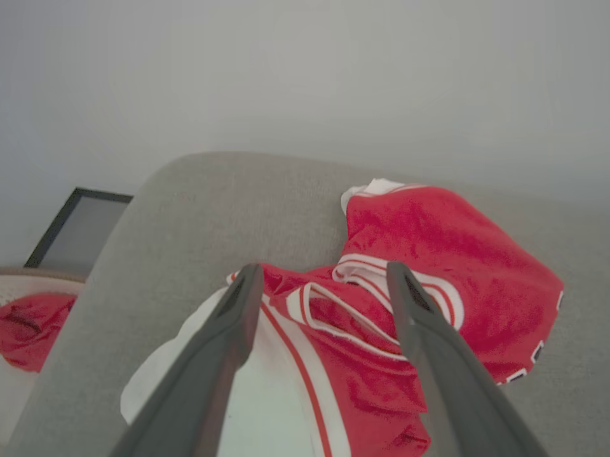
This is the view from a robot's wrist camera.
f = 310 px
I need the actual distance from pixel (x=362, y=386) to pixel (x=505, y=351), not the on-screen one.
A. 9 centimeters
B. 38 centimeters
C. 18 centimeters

A

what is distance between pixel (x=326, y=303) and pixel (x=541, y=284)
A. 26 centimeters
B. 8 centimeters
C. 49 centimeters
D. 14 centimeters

D

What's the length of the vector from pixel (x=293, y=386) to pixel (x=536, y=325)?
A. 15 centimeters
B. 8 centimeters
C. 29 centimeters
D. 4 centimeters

A

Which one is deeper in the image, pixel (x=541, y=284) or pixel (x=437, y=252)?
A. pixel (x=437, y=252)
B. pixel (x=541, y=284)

A

